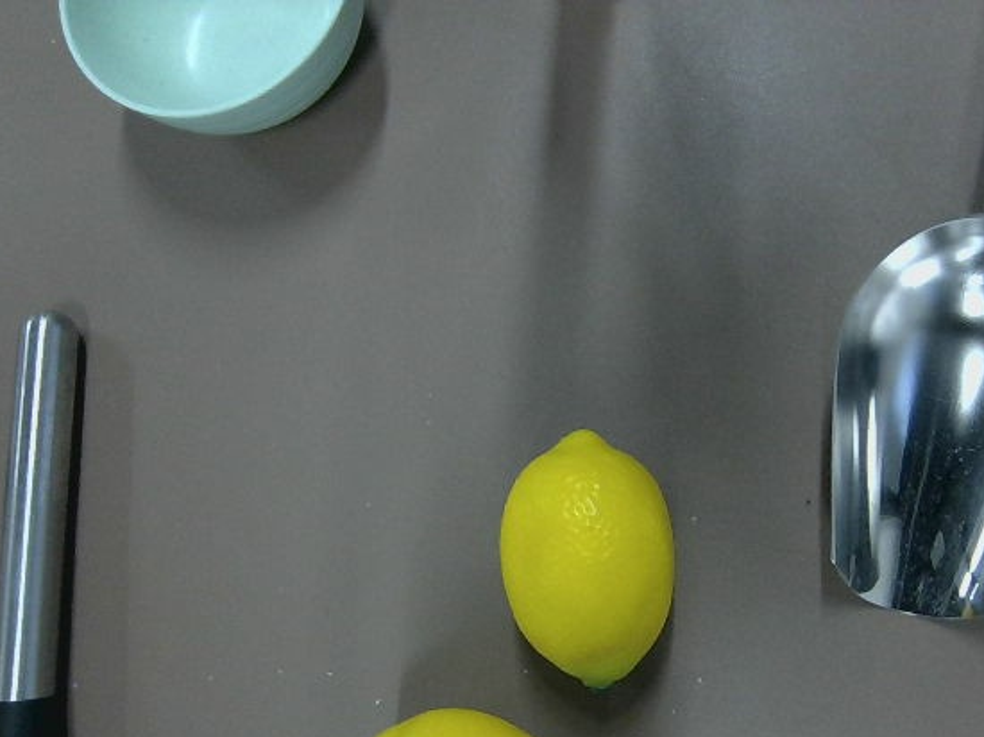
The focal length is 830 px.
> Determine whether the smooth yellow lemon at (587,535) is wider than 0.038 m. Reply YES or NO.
YES
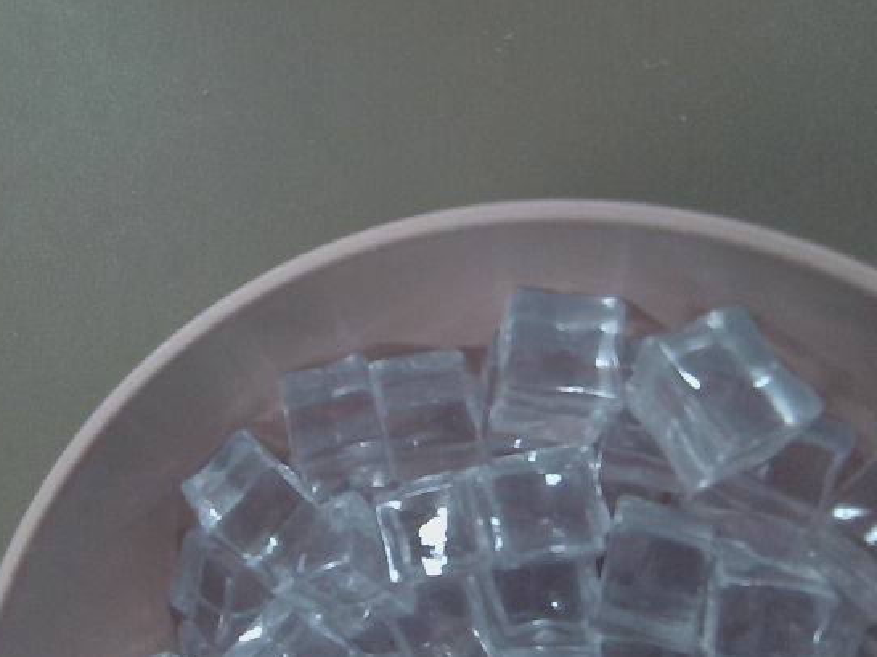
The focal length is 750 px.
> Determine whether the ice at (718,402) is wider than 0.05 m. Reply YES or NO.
NO
